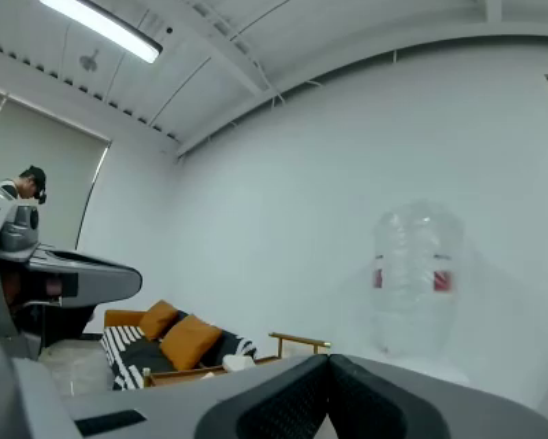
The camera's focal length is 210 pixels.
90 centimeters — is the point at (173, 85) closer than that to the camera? no
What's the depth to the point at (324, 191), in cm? 125.1 centimeters
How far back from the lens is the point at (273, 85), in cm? 183.1 centimeters
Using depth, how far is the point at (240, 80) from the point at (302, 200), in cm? 135.7 centimeters
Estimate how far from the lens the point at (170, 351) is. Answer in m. 1.319 meters
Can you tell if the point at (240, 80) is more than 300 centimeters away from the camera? no
